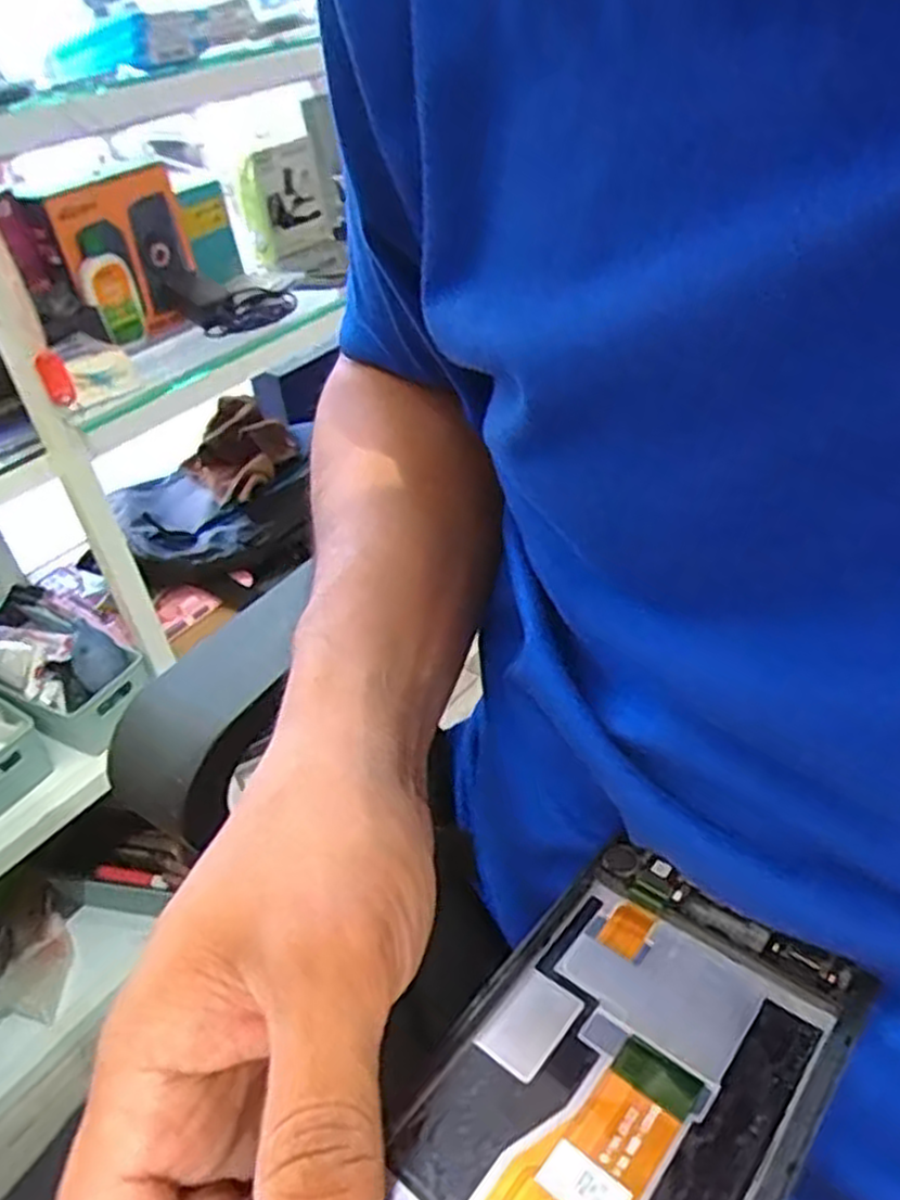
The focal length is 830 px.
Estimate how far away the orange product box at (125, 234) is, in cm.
98.9
